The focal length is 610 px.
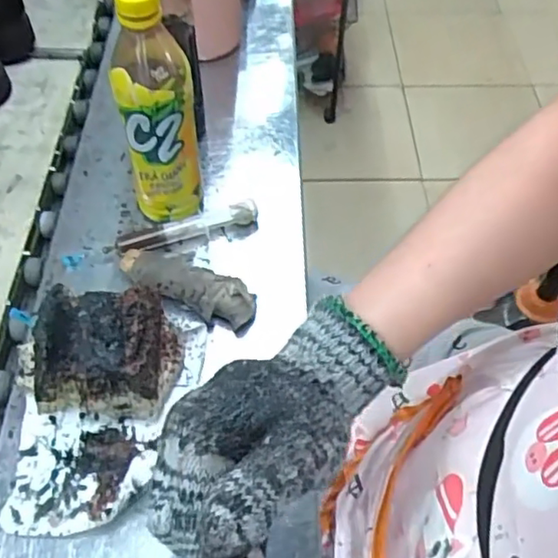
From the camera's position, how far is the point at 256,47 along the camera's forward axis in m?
0.727

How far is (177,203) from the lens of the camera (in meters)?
0.534

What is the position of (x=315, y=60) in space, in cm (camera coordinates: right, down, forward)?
(9.9, -60.0, 164.1)

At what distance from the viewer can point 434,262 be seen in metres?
0.314

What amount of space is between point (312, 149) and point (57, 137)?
100.4 centimetres

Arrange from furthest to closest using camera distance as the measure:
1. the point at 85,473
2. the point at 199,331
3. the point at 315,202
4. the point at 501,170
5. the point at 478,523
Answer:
the point at 315,202, the point at 199,331, the point at 85,473, the point at 501,170, the point at 478,523

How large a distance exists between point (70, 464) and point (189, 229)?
0.709 feet

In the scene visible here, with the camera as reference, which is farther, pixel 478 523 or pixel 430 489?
pixel 430 489

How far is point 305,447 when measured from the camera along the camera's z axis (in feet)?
0.861

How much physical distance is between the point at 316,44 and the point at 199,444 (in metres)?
1.534

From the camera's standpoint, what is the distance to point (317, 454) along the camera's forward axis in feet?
0.878

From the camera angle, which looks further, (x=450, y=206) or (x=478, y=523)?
(x=450, y=206)

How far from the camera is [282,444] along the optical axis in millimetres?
259

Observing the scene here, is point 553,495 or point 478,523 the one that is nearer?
point 553,495

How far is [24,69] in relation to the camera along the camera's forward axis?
2.404ft

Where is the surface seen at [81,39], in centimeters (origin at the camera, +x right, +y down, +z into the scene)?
(-25.7, -31.2, 77.4)

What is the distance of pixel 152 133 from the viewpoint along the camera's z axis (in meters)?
0.466

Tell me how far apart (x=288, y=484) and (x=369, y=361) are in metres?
0.078

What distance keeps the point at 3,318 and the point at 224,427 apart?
0.346 metres

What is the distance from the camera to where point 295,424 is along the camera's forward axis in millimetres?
268

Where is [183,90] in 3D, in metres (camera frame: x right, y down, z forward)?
(-0.072, -0.142, 0.448)

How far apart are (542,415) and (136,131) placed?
348mm

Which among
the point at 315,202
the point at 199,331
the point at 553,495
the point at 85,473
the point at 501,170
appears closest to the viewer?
the point at 553,495
